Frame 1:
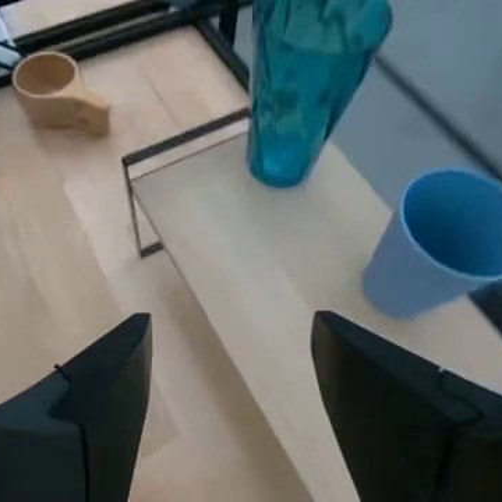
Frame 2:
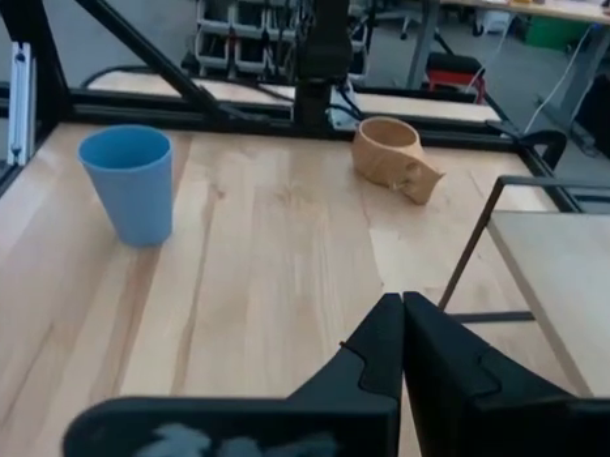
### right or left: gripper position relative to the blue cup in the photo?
right

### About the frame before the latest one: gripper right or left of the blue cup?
left

